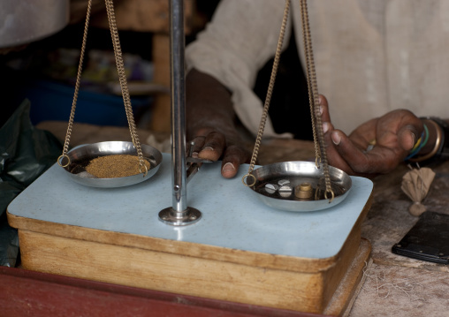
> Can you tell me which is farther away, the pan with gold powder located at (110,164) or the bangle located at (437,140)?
The bangle.
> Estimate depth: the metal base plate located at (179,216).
24.9 inches.
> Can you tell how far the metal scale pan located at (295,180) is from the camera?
26.7 inches.
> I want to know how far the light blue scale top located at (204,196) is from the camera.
26.5 inches.
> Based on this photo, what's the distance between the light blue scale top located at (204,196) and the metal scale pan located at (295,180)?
2.8 inches.
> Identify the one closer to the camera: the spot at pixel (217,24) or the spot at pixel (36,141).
The spot at pixel (36,141).
